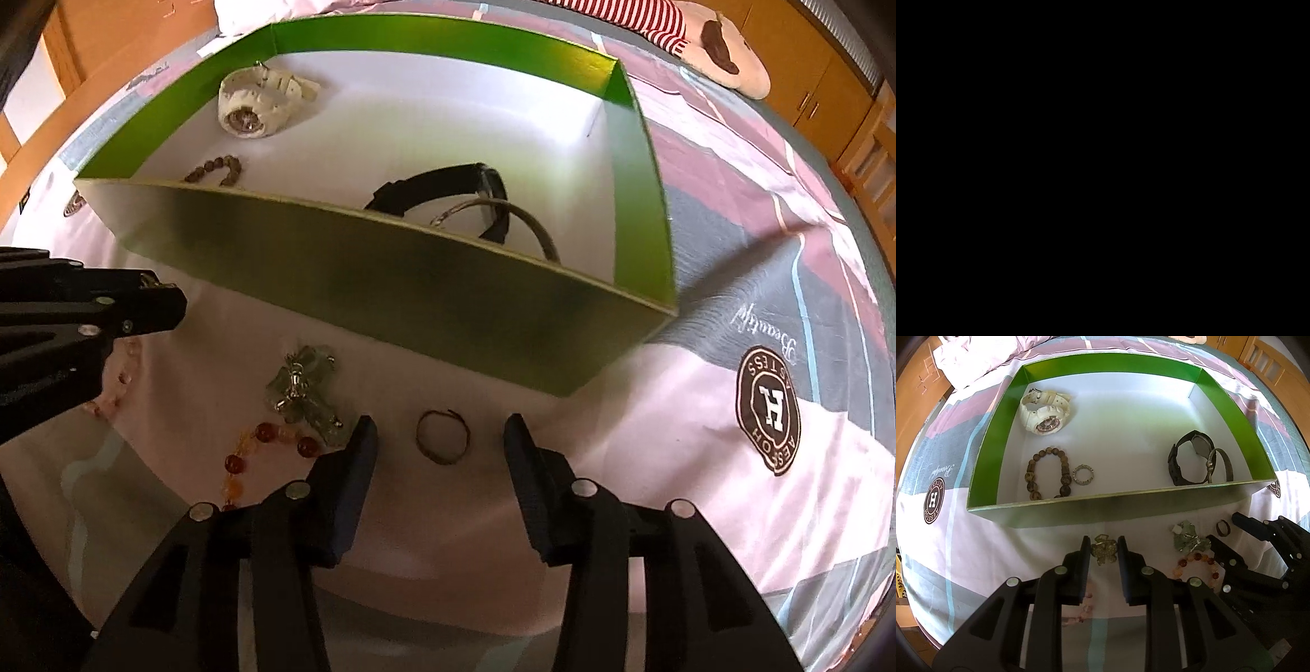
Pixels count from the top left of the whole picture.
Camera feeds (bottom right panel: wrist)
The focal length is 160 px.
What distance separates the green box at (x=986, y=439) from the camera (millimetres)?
96 millimetres
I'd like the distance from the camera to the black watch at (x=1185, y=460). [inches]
6.7 inches
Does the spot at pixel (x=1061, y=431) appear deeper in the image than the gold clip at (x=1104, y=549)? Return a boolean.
true
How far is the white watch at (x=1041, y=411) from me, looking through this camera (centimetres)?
13.8 centimetres
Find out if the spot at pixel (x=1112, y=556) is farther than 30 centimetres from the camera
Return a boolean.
false
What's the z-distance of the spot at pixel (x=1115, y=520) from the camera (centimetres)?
14.3 centimetres
